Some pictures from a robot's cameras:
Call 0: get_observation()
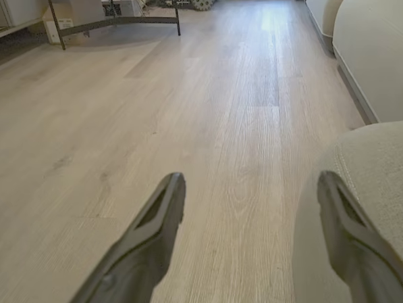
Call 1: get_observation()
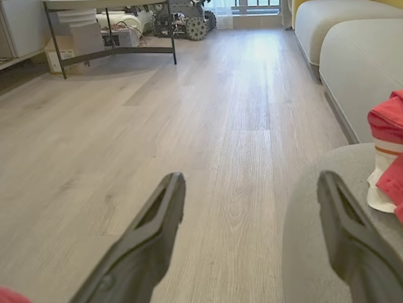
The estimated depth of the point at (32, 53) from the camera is 2183 mm.
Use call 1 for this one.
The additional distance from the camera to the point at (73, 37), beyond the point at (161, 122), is 703 mm.
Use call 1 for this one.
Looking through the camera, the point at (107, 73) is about 2288 mm away.
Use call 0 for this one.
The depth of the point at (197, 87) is 1466 mm.
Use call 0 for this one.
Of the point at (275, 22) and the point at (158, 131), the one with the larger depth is the point at (275, 22).
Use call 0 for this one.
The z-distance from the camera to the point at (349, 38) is 1158 mm.
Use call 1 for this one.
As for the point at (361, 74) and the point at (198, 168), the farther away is the point at (198, 168).
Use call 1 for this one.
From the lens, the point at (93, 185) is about 1128 mm away.
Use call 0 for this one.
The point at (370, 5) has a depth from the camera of 1046 mm.
